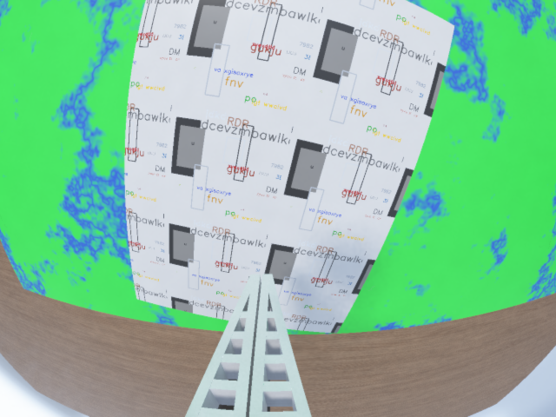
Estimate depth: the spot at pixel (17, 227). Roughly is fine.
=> 0.20 m
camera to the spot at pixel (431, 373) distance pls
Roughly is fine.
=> 1.71 m
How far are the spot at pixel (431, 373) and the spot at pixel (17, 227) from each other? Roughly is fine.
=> 2.61 m
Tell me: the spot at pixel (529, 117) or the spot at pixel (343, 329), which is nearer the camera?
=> The spot at pixel (529, 117)
